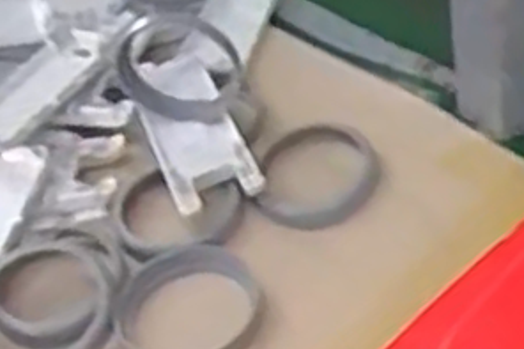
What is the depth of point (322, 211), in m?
0.495
